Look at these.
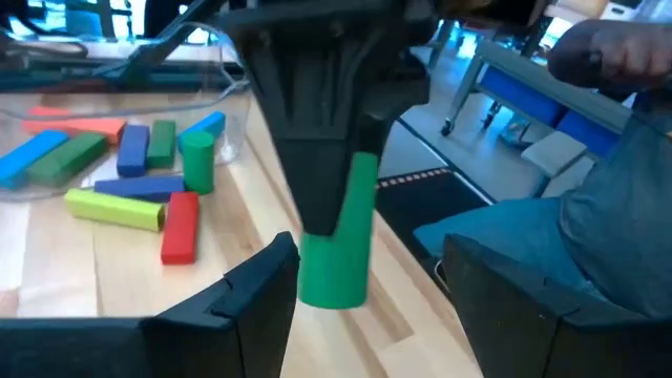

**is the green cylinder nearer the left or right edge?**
Left

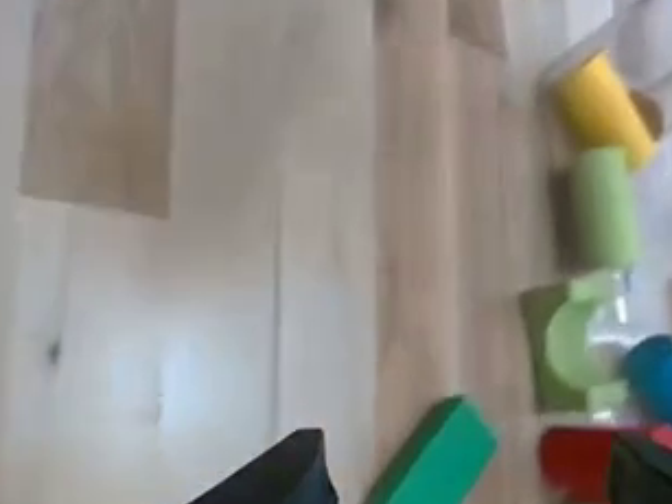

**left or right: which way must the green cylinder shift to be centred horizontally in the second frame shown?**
Left

